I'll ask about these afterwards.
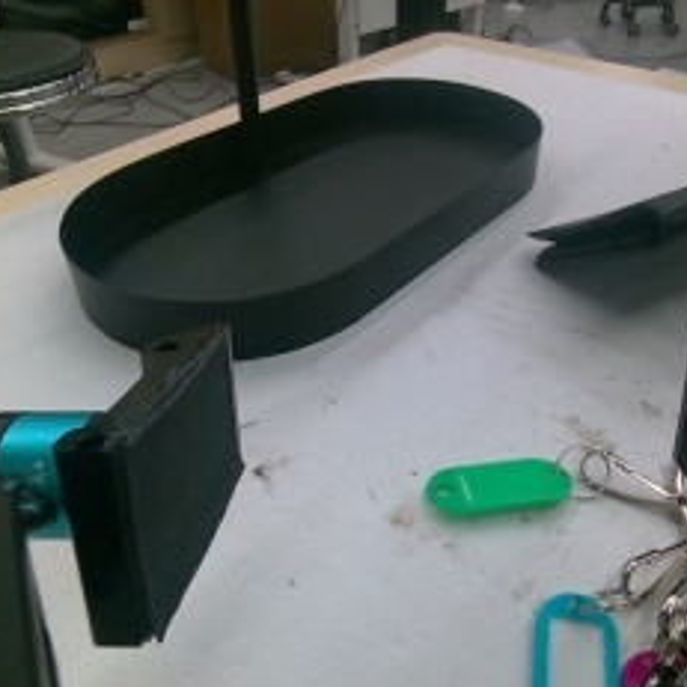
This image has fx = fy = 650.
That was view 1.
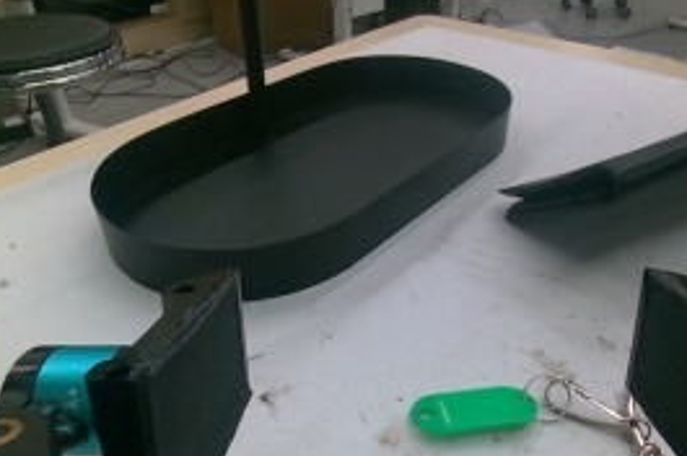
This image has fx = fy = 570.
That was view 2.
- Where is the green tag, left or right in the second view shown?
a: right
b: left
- a
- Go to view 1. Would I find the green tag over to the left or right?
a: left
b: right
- b
